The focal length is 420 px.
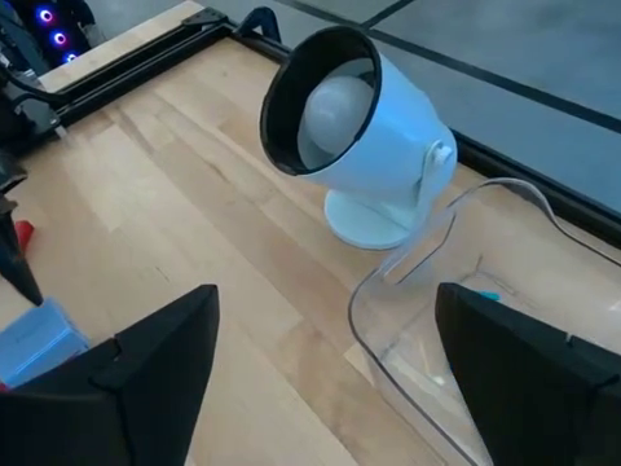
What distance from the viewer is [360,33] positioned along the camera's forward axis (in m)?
0.281

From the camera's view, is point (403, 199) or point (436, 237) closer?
point (403, 199)

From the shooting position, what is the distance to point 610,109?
1662 mm

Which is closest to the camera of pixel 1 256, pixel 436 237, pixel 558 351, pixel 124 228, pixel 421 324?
pixel 558 351

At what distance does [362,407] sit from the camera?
32.6 cm

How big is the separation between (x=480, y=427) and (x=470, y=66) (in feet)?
7.024

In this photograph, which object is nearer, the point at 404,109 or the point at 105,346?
the point at 105,346

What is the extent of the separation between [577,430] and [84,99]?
711 mm

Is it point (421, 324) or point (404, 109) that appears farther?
point (421, 324)

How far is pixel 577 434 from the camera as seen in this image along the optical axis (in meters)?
0.063

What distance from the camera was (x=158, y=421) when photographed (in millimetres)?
71

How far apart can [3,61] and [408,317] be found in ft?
1.973

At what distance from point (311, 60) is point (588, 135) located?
1659 millimetres

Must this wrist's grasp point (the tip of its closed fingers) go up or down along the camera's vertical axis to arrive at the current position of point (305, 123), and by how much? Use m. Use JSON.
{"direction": "up", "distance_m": 0.103}

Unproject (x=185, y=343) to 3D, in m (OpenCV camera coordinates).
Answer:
(-0.025, 0.022, 0.082)

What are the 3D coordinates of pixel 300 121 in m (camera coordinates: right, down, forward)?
(-0.008, -0.093, 0.348)

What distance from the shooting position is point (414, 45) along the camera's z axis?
2102 mm

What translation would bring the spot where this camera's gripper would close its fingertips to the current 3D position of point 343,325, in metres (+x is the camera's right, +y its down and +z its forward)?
(0.023, 0.062, 0.259)

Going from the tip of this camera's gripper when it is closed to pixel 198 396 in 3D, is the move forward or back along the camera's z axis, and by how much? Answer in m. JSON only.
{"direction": "back", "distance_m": 0.019}

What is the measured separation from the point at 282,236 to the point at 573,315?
26.6 centimetres

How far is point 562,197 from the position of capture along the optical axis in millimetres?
401

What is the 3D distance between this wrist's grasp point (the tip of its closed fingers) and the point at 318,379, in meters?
0.254

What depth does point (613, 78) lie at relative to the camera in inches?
69.40

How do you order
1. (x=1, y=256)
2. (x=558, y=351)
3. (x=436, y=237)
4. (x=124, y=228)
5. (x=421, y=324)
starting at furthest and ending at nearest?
1. (x=124, y=228)
2. (x=436, y=237)
3. (x=421, y=324)
4. (x=1, y=256)
5. (x=558, y=351)

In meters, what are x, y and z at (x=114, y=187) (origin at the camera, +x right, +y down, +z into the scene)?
(-0.246, -0.058, 0.516)

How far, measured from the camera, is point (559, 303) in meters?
0.356

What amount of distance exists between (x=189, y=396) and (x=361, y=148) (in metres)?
0.218
